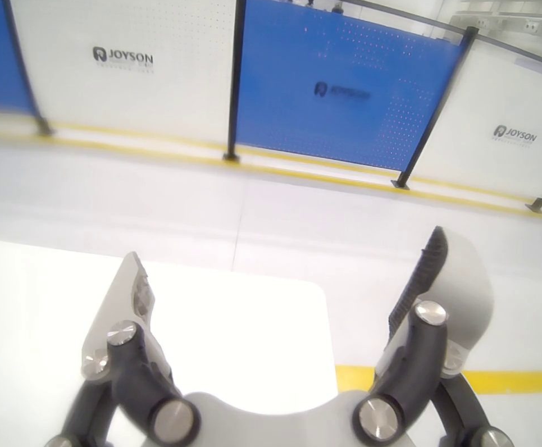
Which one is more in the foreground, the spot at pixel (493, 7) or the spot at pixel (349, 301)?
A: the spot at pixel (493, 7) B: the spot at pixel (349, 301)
B: the spot at pixel (349, 301)
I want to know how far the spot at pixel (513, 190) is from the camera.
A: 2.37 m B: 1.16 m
A: 2.37 m
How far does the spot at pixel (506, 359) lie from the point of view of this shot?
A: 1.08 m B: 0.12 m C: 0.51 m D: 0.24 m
A: 1.08 m
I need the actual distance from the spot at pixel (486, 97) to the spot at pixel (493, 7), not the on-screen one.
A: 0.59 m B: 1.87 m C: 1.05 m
A: 0.59 m
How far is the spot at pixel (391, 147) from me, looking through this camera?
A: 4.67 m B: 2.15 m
B: 2.15 m
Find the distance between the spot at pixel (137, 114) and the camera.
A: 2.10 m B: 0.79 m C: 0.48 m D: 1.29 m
A: 2.10 m
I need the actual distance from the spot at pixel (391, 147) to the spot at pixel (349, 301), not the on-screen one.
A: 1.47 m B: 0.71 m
A: 1.47 m
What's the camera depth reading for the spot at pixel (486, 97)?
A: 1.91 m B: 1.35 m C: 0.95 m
A: 1.91 m
